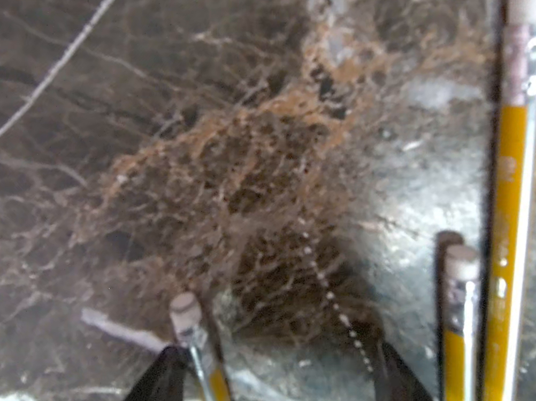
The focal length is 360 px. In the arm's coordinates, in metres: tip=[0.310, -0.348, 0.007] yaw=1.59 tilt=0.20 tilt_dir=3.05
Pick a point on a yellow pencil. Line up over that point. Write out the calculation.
Yellow pencil: pixel (532, 7)
Going straight down, the gripper lands at: (277, 359)
Error right in the picture ≈ 0.047 m
Error up in the picture ≈ 0.082 m
Picture right, in the arm's axes = (cos(yaw), sin(yaw)) = (cos(1.59), sin(1.59)) = (-0.019, 1.000)
Picture up, in the arm's axes = (-sin(yaw), cos(yaw)) = (-1.000, -0.019)
Move = error right · picture right + error up · picture up = 0.047 · (-0.019, 1.000) + 0.082 · (-1.000, -0.019) = (-0.083, 0.045) m
Target = tip + move = (0.310, -0.348) + (-0.083, 0.045) = (0.227, -0.303) m
Distance to move = √((-0.083)² + 0.045²) = 0.094 m
Already lined up (within 0.02 m)? 0.094 ≥ 0.02, so no
